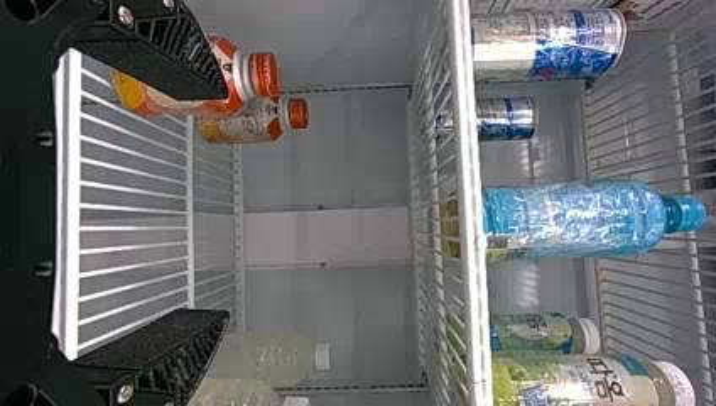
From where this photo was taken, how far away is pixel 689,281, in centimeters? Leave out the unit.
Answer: 40.3
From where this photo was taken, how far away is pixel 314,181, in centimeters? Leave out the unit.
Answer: 60.4
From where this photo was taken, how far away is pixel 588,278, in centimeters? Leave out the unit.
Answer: 59.0
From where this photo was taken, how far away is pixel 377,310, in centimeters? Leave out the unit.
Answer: 58.8
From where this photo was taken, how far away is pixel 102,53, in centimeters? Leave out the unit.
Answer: 12.2
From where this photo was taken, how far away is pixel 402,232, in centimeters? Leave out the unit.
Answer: 58.7
